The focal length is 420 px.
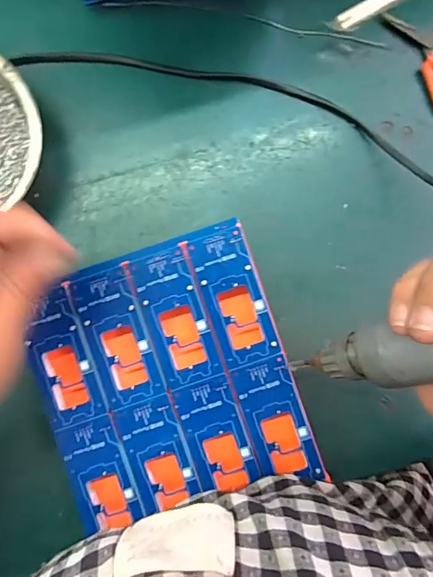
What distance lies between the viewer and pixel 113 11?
302 mm

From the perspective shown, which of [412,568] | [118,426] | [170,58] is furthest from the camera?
[170,58]

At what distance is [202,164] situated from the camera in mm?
300

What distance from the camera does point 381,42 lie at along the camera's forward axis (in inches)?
11.80

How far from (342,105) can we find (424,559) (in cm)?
27.9

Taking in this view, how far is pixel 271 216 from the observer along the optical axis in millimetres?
304

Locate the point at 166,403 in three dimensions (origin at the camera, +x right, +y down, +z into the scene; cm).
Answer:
(-3.4, 7.6, 28.0)

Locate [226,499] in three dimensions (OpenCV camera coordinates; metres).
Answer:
(0.006, 0.117, 0.233)

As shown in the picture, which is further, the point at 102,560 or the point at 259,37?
the point at 259,37

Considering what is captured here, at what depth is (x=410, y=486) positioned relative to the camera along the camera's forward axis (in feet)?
1.011

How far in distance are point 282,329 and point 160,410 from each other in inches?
4.00

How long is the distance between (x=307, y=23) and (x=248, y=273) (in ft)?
0.606

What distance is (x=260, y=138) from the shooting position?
303mm

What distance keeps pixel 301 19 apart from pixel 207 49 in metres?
0.070

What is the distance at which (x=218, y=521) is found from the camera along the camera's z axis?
21.4 cm

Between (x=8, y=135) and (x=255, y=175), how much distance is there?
0.166 m

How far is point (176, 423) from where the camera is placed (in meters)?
0.280

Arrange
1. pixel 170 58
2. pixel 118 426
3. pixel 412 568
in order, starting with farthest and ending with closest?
pixel 170 58 → pixel 118 426 → pixel 412 568

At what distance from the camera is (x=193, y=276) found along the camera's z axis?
28.0cm

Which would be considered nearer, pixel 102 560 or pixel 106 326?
pixel 102 560

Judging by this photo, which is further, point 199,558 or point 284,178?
point 284,178

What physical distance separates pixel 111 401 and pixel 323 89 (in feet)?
0.869

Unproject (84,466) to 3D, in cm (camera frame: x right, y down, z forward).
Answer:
(-8.8, 11.8, 27.9)
